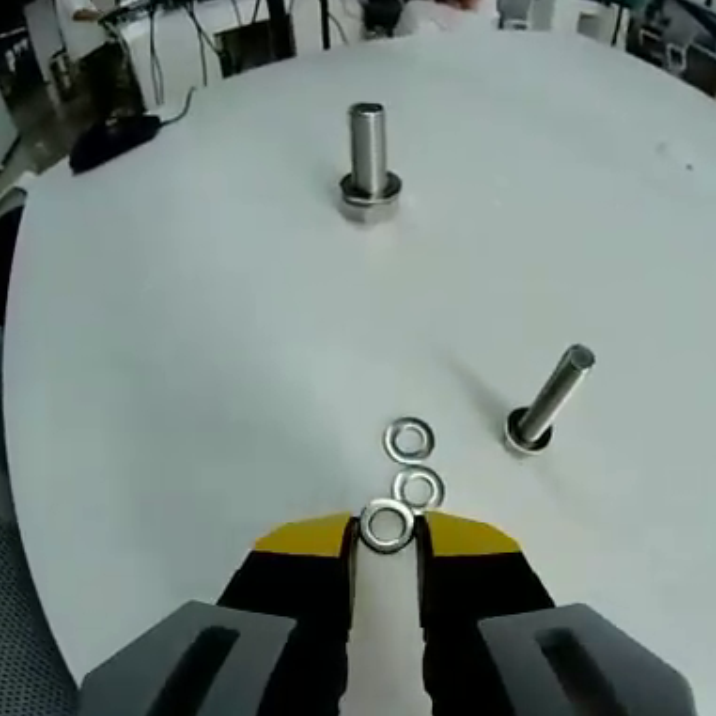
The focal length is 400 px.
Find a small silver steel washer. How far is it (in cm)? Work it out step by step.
Location: (406, 425)
Edge pixels: (384, 440), (435, 440)
Size in pixels = 435 - 384 = 51 px
True size ≈ 2.0 cm
Distance from the camera = focal length · true size / size in pixels = 400 · 2.0 / 51 = 15.7 cm
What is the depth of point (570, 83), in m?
0.396
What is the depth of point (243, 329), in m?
0.182
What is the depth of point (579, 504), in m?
0.129
